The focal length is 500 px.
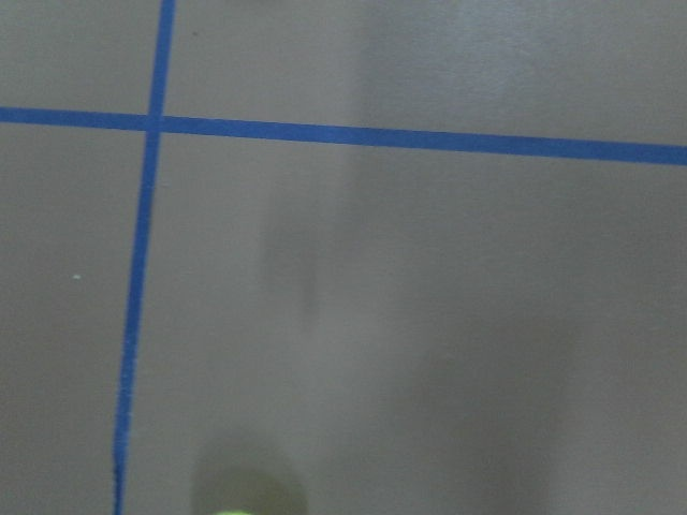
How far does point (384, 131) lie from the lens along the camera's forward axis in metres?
0.276

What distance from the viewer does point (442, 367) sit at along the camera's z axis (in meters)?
0.266

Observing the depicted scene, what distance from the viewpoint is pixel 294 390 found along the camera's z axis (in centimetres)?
28.0

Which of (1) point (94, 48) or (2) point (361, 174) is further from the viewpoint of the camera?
(1) point (94, 48)

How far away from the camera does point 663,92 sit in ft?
0.828

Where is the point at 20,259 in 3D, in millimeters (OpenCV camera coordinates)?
(-206, 2, 316)

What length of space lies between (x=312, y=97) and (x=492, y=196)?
116 millimetres

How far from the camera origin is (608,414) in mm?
251

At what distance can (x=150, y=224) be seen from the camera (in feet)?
0.984

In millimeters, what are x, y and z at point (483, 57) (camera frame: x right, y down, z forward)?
(76, -108, 269)

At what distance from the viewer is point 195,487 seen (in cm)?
28.8

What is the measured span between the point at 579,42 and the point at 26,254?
35.0 cm

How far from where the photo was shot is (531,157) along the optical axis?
0.262m

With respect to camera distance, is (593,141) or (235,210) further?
(235,210)

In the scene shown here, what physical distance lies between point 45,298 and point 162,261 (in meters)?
0.084

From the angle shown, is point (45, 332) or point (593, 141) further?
point (45, 332)

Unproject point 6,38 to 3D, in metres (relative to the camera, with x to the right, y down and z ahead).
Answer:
(-0.222, -0.144, 0.324)

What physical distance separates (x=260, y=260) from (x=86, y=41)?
18.2 cm

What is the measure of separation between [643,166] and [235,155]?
0.725 ft

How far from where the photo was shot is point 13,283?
1.037 ft

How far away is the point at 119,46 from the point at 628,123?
0.299 meters
